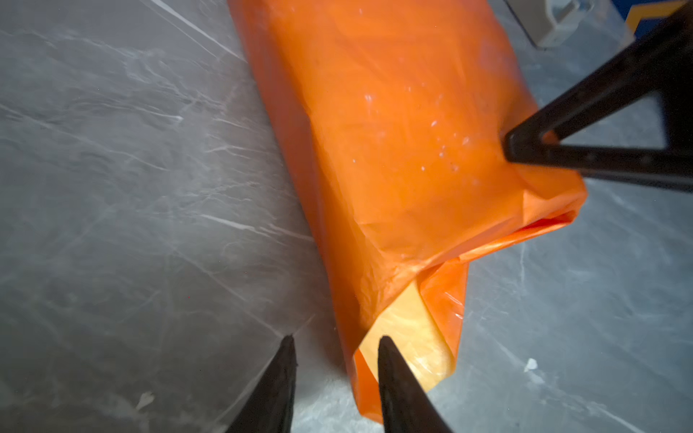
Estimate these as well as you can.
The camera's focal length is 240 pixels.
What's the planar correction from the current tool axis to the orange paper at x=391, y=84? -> Move 2.7 cm right and 8.7 cm up.
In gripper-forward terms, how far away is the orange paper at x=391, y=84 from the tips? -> Roughly 6.7 cm.
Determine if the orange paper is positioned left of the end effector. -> nope
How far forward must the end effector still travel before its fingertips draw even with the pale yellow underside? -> Approximately 5.4 cm.
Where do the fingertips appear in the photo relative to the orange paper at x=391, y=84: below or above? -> The fingertips appear below the orange paper at x=391, y=84 in the photo.
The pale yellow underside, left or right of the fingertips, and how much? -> Something like 4.7 cm right.
